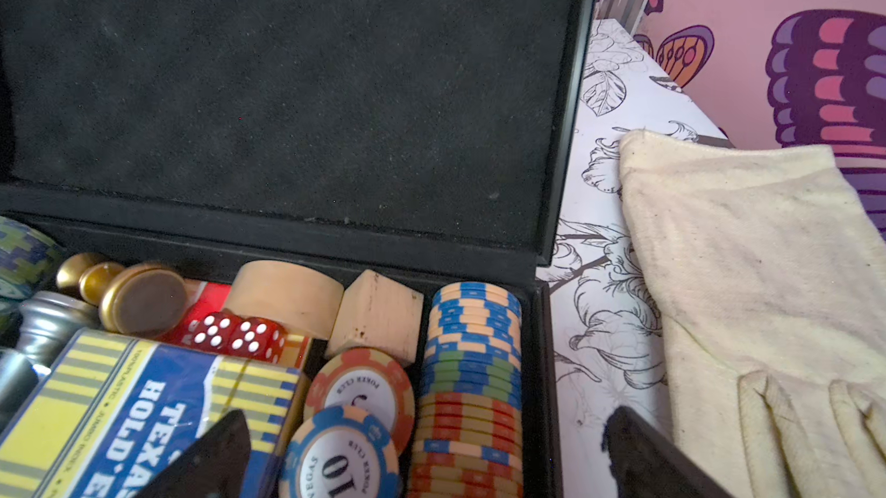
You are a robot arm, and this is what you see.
1. Along the gripper's pointing direction, how far is the fingertip plane from the cream glove @ x=758, y=271?
[A] 94 mm
[B] 21 mm
[C] 44 mm
[A]
2. Along the gripper's pointing direction, how far is the fingertip plane from the card box @ x=105, y=432?
[A] 14 mm
[B] 27 mm
[A]
3. Along the gripper's pointing direction, how far is the fingertip plane from the blue-rimmed chip @ x=339, y=471 (mm)?
10 mm.
4. How do I reposition the tool tip sideways and up or down so it's aimed at the card box @ x=105, y=432?
[A] right by 107 mm, up by 22 mm
[B] right by 107 mm, down by 22 mm
[C] left by 107 mm, down by 22 mm
[D] left by 107 mm, up by 22 mm
[C]
